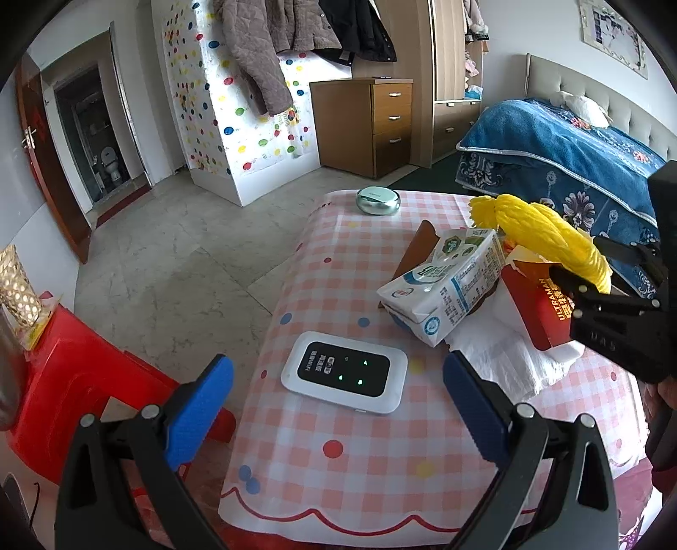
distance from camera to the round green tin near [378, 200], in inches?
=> 14.2 in.
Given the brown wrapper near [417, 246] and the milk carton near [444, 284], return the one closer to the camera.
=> The milk carton.
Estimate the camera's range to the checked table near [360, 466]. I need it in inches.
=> 6.1 in.
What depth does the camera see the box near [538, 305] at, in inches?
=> 5.9 in.
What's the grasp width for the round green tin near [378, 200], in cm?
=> 6.7 cm.
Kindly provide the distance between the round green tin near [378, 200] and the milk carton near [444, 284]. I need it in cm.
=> 22.4 cm.
